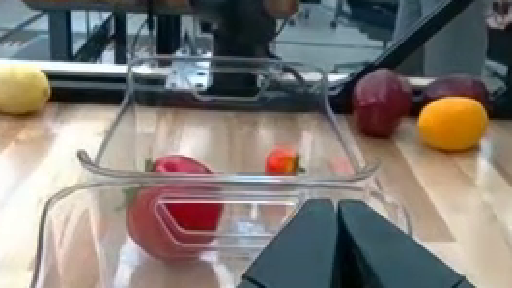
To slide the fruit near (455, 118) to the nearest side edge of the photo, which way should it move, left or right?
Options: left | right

right

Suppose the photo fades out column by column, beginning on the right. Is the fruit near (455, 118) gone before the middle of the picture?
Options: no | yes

yes

